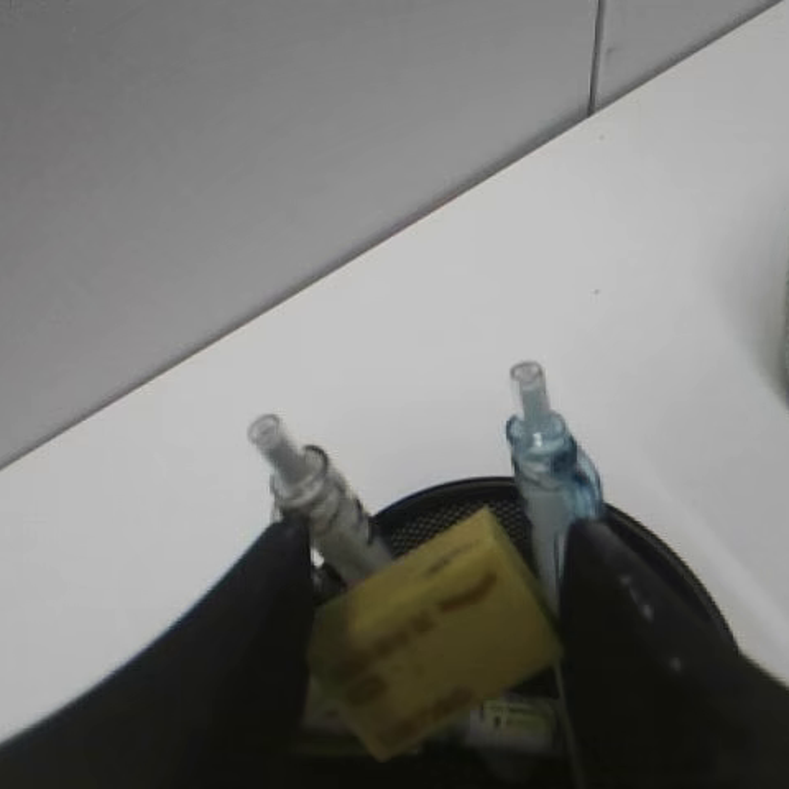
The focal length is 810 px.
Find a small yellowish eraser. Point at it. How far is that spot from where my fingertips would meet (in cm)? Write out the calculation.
Where the fingertips would meet: pixel (436, 604), depth ≈ 12.0 cm
Small yellowish eraser: pixel (438, 633), depth ≈ 11.1 cm
Forward = object depth − fingertip depth = 11.1 − 12.0 = -0.9 cm
Right of the fingertips ≈ 0.0 cm
Down from the fingertips ≈ 0.1 cm
Total distance = √(forward² + right² + down²) = √((-0.9)² + 0.0² + 0.1²) = 0.9 cm
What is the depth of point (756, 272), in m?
0.29
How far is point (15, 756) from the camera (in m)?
0.07
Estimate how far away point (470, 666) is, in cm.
11.3
